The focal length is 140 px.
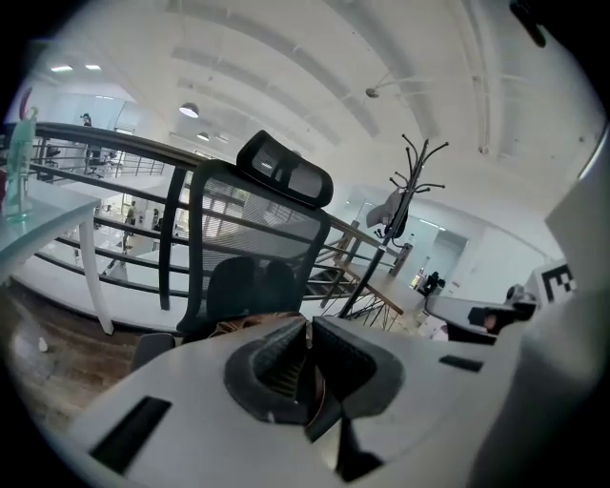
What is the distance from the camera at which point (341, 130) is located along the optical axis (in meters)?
3.31

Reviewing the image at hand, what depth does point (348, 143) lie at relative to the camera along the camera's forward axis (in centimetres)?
376.8

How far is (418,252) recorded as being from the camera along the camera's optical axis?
326.4 cm

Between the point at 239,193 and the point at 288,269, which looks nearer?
the point at 239,193

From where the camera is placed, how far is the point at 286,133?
13.442 feet

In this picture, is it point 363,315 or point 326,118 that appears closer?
point 363,315

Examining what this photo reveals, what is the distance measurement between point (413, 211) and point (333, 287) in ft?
11.59

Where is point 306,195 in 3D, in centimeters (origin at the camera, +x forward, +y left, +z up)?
(51.0, -0.2, 17.5)

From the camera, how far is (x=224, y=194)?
34.8 cm

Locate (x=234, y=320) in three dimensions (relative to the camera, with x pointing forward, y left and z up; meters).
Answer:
(0.403, 0.228, -0.249)

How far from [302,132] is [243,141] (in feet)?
7.50

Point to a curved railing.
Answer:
(104,138)

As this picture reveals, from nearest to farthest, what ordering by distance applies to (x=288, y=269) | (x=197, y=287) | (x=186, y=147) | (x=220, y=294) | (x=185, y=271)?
(x=197, y=287), (x=220, y=294), (x=288, y=269), (x=185, y=271), (x=186, y=147)

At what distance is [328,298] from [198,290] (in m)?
1.29

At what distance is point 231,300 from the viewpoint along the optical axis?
40.0 centimetres

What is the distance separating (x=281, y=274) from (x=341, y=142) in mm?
4805

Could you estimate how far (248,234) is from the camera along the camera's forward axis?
1.356 feet

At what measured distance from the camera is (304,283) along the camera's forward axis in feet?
1.91
